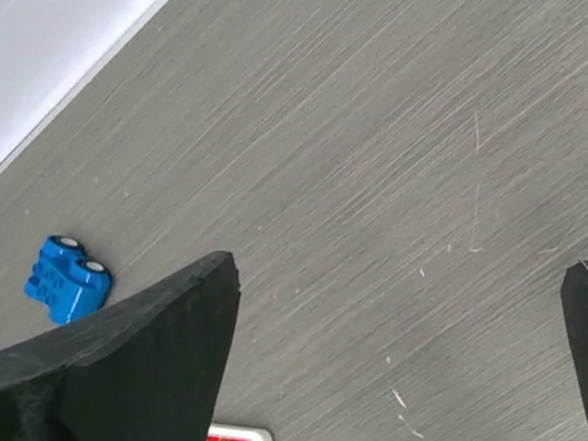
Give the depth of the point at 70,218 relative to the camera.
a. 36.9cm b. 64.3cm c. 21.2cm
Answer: b
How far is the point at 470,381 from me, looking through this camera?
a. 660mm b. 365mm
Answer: b
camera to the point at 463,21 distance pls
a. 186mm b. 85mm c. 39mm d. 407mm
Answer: d
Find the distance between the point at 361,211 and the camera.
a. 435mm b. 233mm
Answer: a
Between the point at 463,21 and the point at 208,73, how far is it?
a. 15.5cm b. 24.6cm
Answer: b
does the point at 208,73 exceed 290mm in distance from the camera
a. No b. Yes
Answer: b
